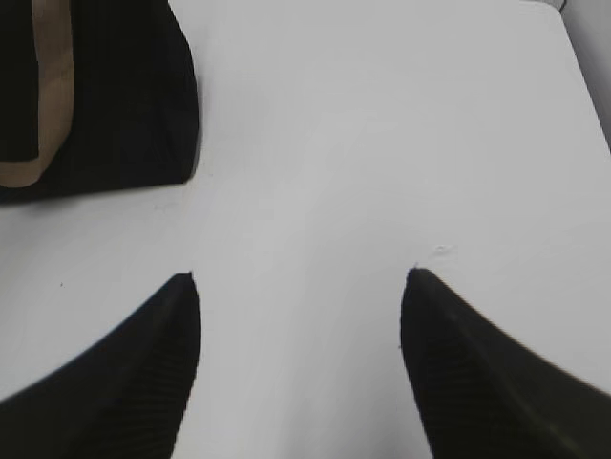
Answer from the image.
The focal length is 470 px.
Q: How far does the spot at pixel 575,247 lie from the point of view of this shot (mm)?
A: I'd estimate 404 millimetres.
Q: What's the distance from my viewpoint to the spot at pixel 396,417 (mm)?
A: Looks like 332 millimetres.
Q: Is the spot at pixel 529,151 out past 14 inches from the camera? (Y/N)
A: Y.
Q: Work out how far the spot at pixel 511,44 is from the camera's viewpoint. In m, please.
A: I'd say 0.545 metres.
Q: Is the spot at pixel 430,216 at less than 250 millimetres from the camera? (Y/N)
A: N.
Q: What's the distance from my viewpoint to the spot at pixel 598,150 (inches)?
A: Its depth is about 18.1 inches.
